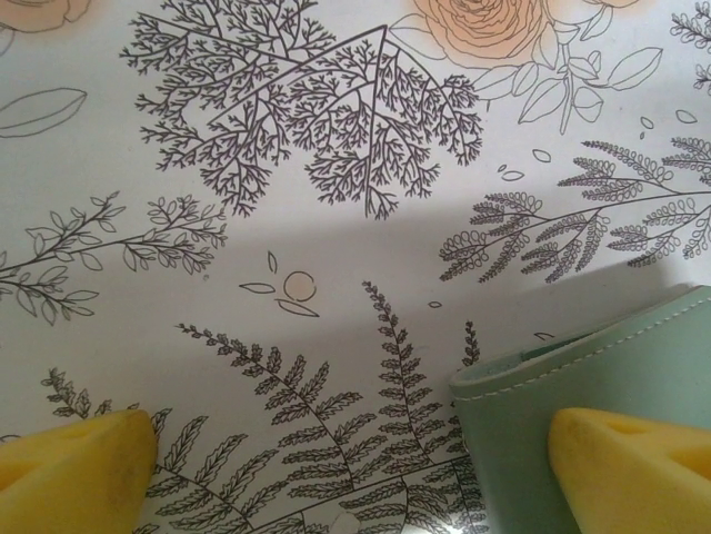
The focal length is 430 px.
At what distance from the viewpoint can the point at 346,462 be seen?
0.338 ft

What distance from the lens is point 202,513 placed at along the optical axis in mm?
97

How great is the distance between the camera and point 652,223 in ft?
0.393

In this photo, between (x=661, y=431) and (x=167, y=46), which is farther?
(x=167, y=46)

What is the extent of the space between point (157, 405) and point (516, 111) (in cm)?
11.4

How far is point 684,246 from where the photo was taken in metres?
0.122

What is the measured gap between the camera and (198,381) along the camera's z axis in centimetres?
9.8

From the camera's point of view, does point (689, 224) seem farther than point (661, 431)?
Yes

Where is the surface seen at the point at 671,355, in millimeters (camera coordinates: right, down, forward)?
(74, 21, 101)

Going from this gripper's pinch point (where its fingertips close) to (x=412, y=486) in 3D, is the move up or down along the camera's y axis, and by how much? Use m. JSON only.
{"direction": "down", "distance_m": 0.019}

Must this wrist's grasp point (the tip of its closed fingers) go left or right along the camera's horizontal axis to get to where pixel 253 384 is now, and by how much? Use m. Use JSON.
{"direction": "left", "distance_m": 0.026}

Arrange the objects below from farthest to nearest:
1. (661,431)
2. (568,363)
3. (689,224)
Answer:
(689,224) > (568,363) > (661,431)

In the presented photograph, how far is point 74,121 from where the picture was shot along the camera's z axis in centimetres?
9.4

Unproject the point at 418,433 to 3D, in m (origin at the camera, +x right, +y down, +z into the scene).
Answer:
(0.015, 0.041, 0.106)

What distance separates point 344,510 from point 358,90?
101mm

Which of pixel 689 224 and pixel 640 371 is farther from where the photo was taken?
pixel 689 224

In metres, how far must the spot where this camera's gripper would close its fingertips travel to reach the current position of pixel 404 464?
0.021

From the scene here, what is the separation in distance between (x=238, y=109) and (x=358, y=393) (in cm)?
7.3

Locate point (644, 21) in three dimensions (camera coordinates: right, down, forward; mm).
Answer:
(81, -69, 121)

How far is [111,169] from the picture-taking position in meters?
0.095

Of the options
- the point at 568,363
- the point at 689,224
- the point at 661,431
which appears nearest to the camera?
the point at 661,431

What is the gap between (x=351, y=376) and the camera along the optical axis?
0.341 ft

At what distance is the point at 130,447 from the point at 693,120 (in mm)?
165

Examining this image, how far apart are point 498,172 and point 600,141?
3.2 cm

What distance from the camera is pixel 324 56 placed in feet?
0.343

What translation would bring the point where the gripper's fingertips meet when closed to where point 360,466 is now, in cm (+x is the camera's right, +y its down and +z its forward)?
(-0.2, 1.3, 1.0)

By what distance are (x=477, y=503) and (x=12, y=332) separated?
115mm
